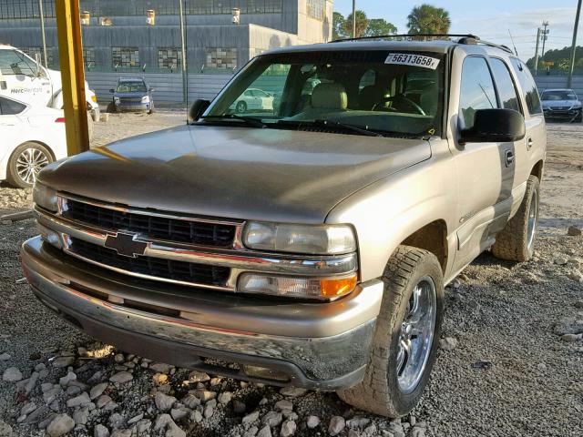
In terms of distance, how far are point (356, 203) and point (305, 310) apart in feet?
1.58

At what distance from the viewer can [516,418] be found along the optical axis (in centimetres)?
296

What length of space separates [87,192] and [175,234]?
544mm

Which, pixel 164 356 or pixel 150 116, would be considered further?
pixel 150 116

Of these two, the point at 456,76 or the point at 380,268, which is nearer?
the point at 380,268

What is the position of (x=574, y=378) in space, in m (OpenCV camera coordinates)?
(1.64, 0.93, 3.36)

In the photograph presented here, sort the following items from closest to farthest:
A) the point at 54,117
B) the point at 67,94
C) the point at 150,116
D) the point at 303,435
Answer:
the point at 303,435 → the point at 67,94 → the point at 54,117 → the point at 150,116

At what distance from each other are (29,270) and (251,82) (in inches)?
84.7

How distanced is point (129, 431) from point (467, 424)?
1.66m

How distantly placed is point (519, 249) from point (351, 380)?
3391mm

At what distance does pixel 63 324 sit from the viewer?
12.8 ft

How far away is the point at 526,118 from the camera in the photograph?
4.90 meters

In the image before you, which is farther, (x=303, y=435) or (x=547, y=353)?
(x=547, y=353)

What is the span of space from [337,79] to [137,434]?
8.14 ft

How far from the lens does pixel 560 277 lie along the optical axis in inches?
200

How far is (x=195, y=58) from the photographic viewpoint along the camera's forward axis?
147 ft

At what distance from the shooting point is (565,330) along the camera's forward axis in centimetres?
398

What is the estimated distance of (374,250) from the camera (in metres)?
2.44

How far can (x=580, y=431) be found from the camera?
2854mm

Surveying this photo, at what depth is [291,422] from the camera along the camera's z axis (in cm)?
285

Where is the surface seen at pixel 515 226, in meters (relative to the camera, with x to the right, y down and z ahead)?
(1.98, 0.07, 5.15)

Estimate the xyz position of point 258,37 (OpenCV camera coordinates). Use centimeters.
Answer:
(-253, -1377, 4422)

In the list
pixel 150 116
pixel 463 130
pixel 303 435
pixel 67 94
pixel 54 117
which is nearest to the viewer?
pixel 303 435
